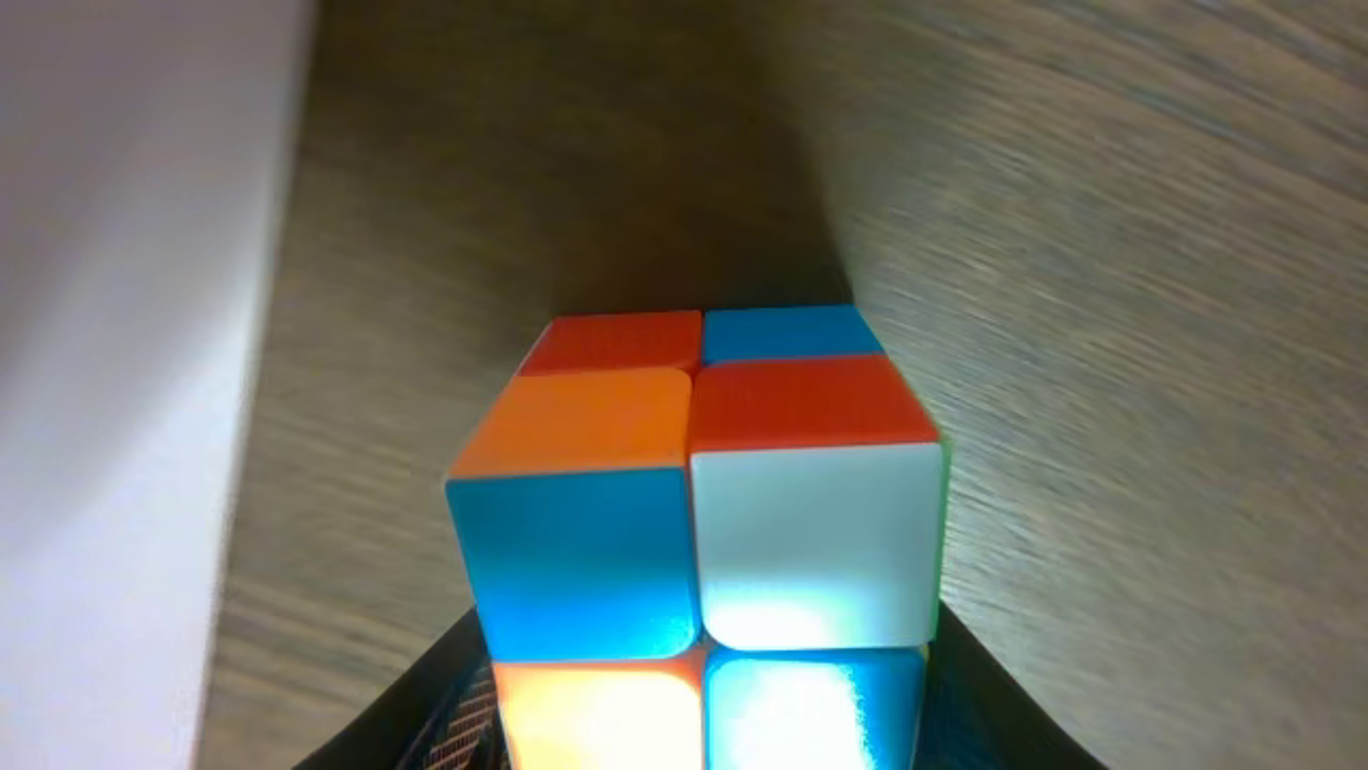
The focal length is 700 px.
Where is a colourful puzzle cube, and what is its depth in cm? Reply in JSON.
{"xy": [695, 484], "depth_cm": 6.7}
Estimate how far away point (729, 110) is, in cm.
10.1
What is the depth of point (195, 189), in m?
0.107
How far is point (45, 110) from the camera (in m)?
0.102
